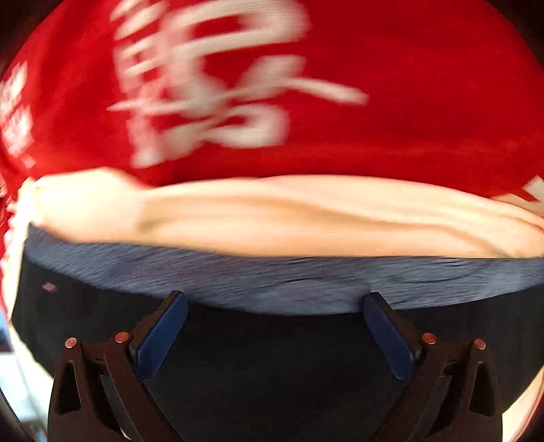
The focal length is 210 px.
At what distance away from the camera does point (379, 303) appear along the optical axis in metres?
0.095

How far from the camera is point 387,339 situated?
7.7 cm

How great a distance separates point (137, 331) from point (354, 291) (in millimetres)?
113

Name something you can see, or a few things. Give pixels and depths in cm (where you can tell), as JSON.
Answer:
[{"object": "grey-blue patterned waistband", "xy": [272, 282], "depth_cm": 11.7}, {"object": "cream cloth", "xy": [306, 221]}, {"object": "red blanket", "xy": [408, 119]}, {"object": "small tag", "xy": [50, 287]}, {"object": "black pants", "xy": [272, 374]}]

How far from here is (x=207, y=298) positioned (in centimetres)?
12.4

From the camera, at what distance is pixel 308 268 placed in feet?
0.372

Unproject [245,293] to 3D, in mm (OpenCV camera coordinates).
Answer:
(-16, 36, 120)

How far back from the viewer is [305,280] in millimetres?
114

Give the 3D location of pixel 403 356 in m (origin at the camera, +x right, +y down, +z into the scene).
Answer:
(0.051, 0.049, 0.060)

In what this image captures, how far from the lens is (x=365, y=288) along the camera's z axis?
0.363 ft

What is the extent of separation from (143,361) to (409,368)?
0.100 metres

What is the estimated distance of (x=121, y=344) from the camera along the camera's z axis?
0.190ft

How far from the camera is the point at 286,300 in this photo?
0.117 m
